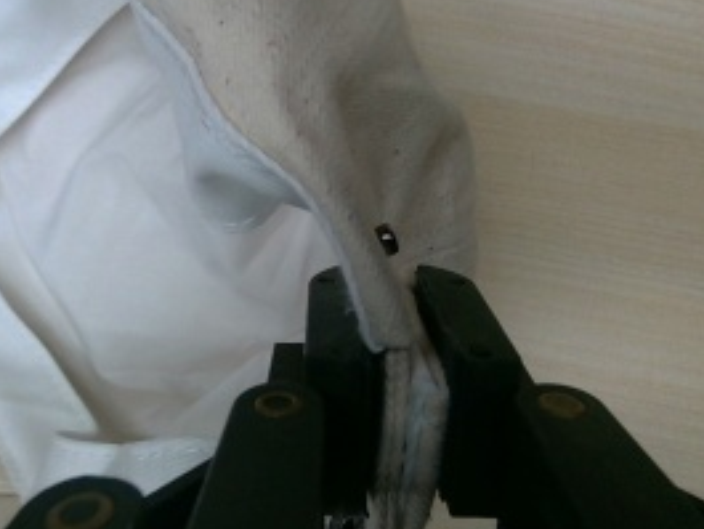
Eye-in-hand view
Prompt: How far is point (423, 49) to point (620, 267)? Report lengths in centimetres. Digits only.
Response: 9.6

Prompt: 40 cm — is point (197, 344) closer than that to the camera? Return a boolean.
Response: True

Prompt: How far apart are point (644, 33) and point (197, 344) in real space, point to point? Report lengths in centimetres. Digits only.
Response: 17.8

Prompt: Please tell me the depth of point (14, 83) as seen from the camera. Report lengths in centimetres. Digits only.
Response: 19.4

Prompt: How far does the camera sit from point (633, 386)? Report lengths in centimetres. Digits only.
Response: 20.0

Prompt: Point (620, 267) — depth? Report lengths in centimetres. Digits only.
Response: 19.3

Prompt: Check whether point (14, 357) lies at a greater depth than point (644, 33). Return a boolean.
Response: True

